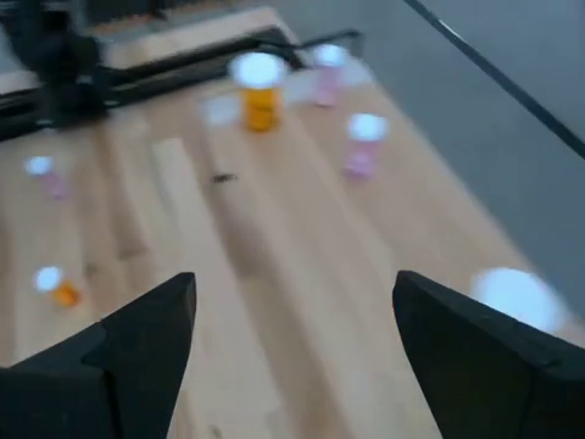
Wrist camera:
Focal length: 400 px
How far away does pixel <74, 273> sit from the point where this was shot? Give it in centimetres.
47.7 centimetres
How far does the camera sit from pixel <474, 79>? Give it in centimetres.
200.0 centimetres
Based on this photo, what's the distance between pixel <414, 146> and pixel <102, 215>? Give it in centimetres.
40.9 centimetres
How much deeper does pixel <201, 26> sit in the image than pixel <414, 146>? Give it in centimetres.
34.9 centimetres
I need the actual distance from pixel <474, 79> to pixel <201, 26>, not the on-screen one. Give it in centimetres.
166.3 centimetres
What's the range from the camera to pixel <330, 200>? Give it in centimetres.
37.2 centimetres
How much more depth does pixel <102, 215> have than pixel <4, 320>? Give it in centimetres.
8.6 centimetres
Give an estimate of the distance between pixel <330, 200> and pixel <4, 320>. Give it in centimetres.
41.1 centimetres
